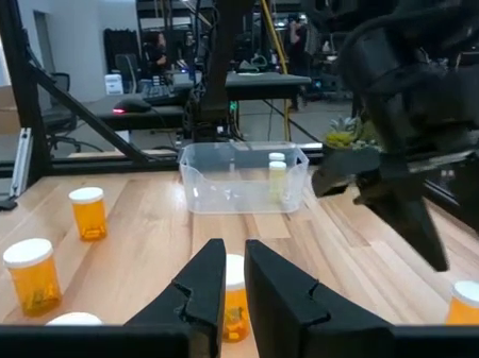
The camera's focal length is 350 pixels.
Suppose you drive the end effector forward by 32 cm. Would you still come up short of the white cap at pixel (29, 253)? Yes or no?
Answer: no
With depth held fixed, what translation aligns the gripper with the white cap at pixel (29, 253) (centimeters)? Reply in plain English.
Answer: Aligning the claw with the white cap at pixel (29, 253) in the gripper's frame takes 18.0 cm left and 11.4 cm down.
